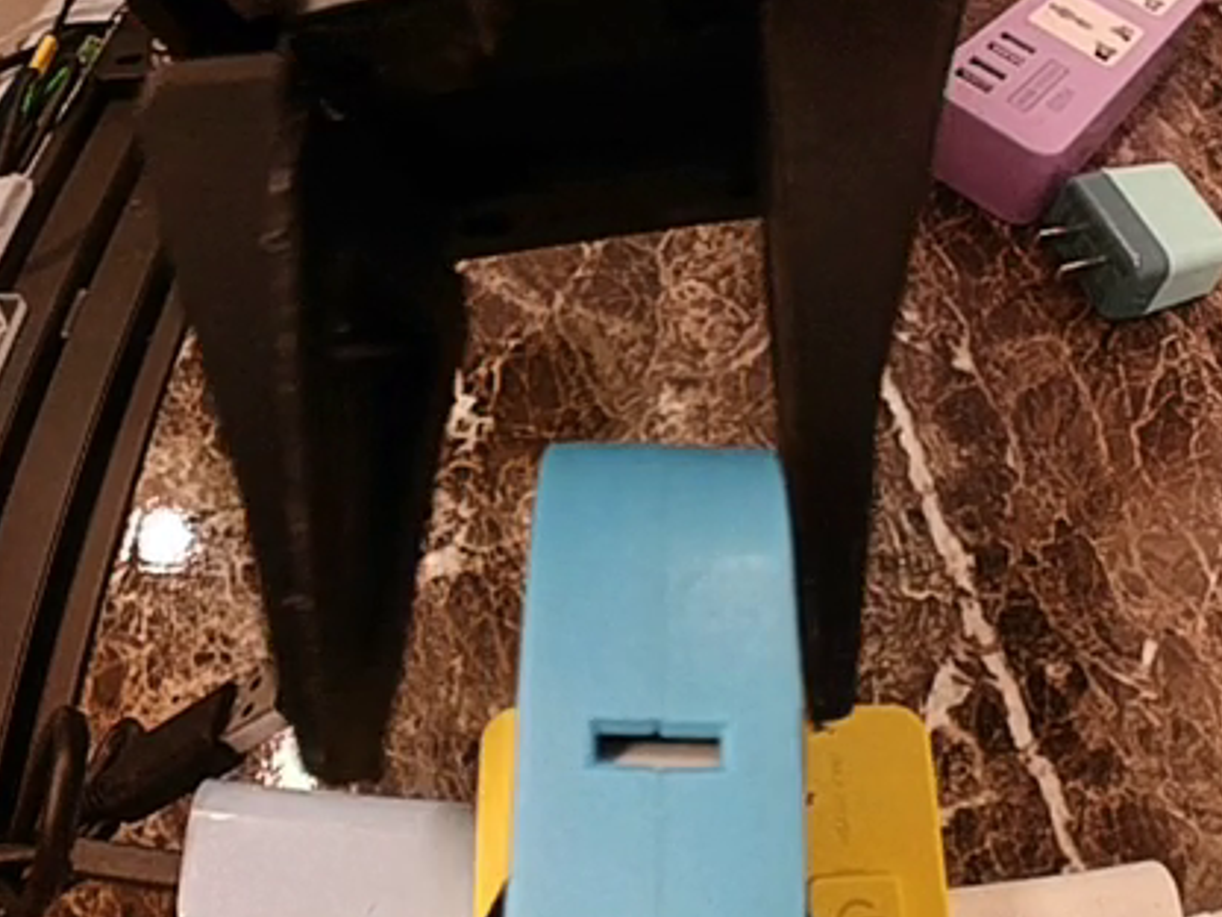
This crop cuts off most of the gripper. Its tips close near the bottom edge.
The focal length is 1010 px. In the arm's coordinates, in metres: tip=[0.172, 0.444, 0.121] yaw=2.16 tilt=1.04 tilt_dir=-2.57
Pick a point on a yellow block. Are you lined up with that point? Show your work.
Yellow block: at (879, 874)
Going straight down, the gripper lands at: (649, 904)
Gap right in the image ≈ 0.029 m
Gap up in the image ≈ 0.004 m
Image right, in the arm's axes = (cos(yaw), sin(yaw)) = (cos(2.16), sin(2.16)) = (-0.556, 0.831)
Image up, in the arm's axes = (-sin(yaw), cos(yaw)) = (-0.831, -0.556)
Move = gap right × image right + gap up × image up = 0.029 × (-0.556, 0.831) + 0.004 × (-0.831, -0.556) = (-0.019, 0.022) m
Goal = tip + move = (0.172, 0.444) + (-0.019, 0.022) = (0.153, 0.466) m
Length of the move = √((-0.019)² + 0.022²) = 0.029 m
Lined up (within 0.02 m)? 0.029 ≥ 0.02, so no
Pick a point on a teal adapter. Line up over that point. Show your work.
Teal adapter: at (1132, 230)
Going straight down, the gripper lands at: (649, 904)
Gap right in the image ≈ 0.140 m
Gap up in the image ≈ 0.176 m
Image right, in the arm's axes = (cos(yaw), sin(yaw)) = (cos(2.16), sin(2.16)) = (-0.556, 0.831)
Image up, in the arm's axes = (-sin(yaw), cos(yaw)) = (-0.831, -0.556)
Move = gap right × image right + gap up × image up = 0.140 × (-0.556, 0.831) + 0.176 × (-0.831, -0.556) = (-0.224, 0.018) m
Goal = tip + move = (0.172, 0.444) + (-0.224, 0.018) = (-0.052, 0.462) m
Length of the move = √((-0.224)² + 0.018²) = 0.225 m
Lined up to begin with (within 0.02 m)? 0.225 ≥ 0.02, so no
